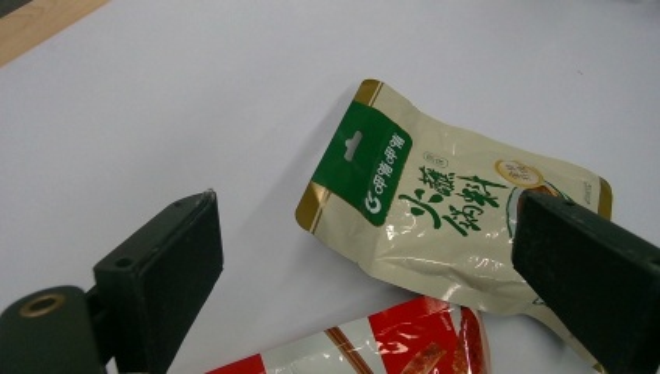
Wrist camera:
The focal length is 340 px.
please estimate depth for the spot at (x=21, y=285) I'd estimate 7.5 in.
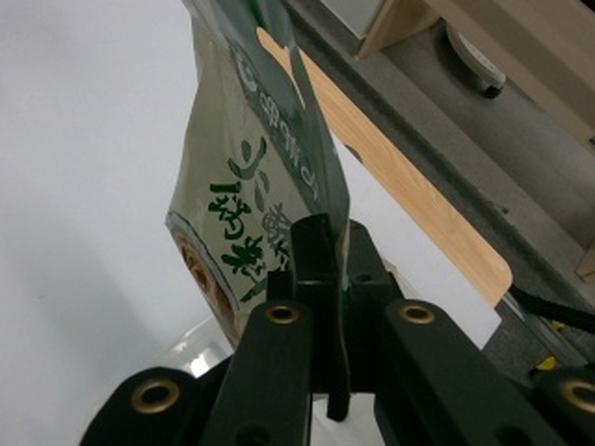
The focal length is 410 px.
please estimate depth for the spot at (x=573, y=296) I'd estimate 54.3 in.
